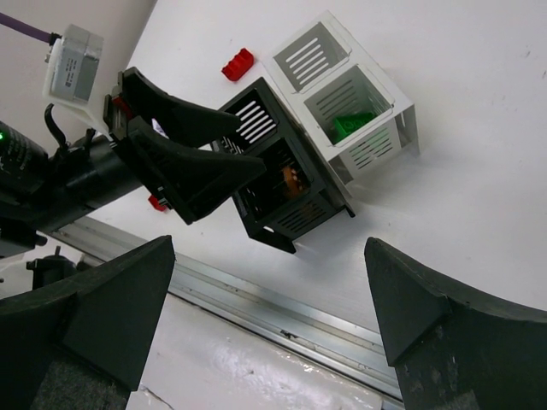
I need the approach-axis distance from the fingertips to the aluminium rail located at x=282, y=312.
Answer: 10.8 cm
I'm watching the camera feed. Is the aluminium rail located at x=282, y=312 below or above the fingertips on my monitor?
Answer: below
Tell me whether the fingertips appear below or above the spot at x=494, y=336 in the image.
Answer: above
